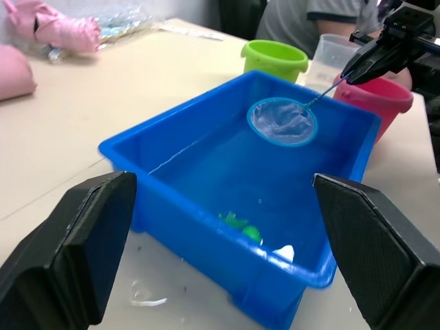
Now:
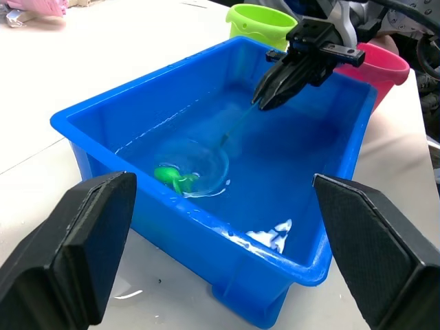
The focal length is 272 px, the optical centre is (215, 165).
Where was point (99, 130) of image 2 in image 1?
[134, 155]
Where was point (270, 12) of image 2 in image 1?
[281, 47]
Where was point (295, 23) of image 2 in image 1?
[305, 57]
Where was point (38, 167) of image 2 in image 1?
hidden
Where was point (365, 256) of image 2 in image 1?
on the gripper
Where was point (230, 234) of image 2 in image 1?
[250, 243]
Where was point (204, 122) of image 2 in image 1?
[222, 147]
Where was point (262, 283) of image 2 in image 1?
[277, 289]
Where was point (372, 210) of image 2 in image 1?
on the gripper
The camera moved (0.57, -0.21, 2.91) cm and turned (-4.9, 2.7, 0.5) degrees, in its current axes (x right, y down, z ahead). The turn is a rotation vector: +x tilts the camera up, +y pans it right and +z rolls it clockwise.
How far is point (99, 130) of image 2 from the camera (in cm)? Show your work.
In image 1: (134, 155)
Lens distortion: small
With the camera's turn undone = (134, 155) rotated by (4.9, -2.7, -0.5) degrees = (119, 132)
Parallax in x = 119 − 99 = 20 px
Pixels from centre = 119 − 215 = -96 px
Depth = (focal length × move right − pixels from centre × move ahead) ÷ parallax = (272 × 0.57 − (-96) × 2.91) ÷ 20 = (155.04 − (-279.36)) ÷ 20 = 434.4 ÷ 20 = 21.7 cm
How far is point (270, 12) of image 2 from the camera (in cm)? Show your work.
In image 1: (281, 47)
Lens distortion: small
With the camera's turn undone = (281, 47) rotated by (4.9, -2.7, -0.5) degrees = (269, 19)
Parallax in y = 19 − 12 = 7 px, too small to triangulate
Depth by eye ≈ 47.0 cm
